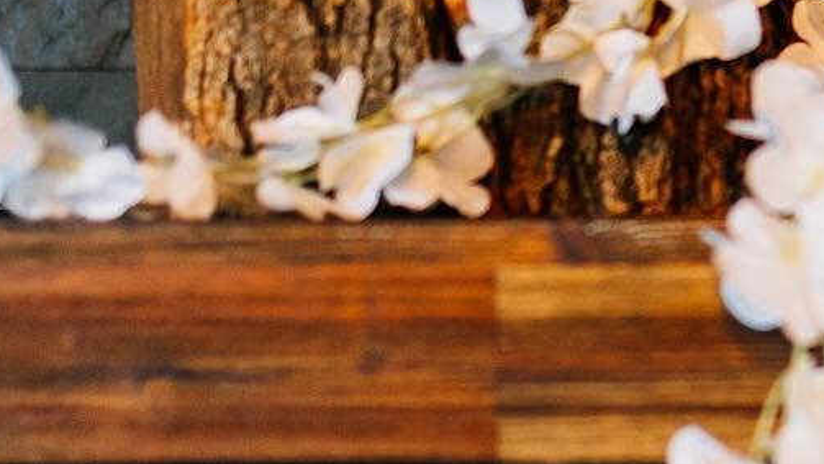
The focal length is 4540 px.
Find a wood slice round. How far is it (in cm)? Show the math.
Position in the image: (408, 25)
Opposite edges: (131, 18), (744, 148)
Apparent size = √((744 − 131)² + (148 − 18)²) = 627 px
Physical size ≈ 20.7 cm
Depth = focal length × physical size ÷ apparent size = 4540 × 20.7 ÷ 627 = 149.9 cm
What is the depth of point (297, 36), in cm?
149.9
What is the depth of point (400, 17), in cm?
150.0
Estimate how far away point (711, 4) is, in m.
1.480
